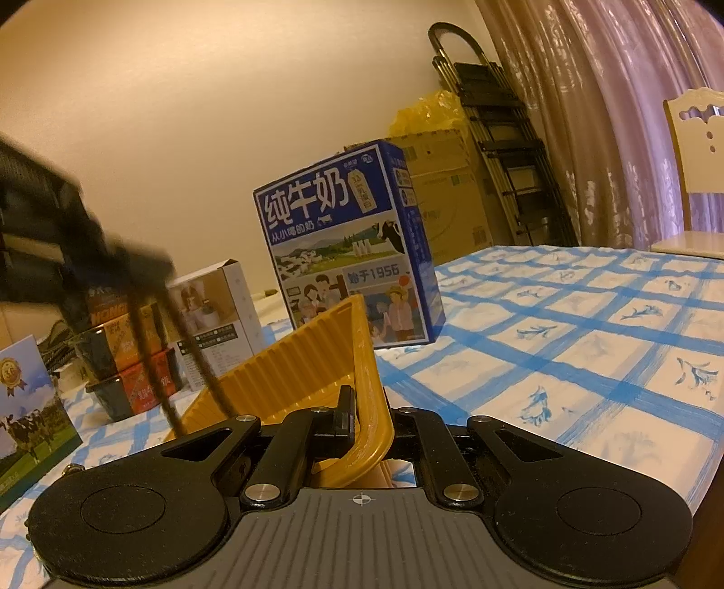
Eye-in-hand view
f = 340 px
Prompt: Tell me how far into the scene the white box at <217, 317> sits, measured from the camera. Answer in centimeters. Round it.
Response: roughly 51 cm

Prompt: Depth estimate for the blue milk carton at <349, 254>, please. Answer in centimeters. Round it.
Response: roughly 46 cm

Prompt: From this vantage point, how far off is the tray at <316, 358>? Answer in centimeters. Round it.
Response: roughly 33 cm

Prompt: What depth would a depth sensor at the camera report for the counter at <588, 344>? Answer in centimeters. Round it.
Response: roughly 31 cm

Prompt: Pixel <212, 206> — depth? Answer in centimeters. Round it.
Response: roughly 120 cm

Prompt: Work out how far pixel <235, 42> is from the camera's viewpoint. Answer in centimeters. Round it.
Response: roughly 110 cm

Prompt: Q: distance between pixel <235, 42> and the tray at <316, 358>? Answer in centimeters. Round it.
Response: roughly 159 cm

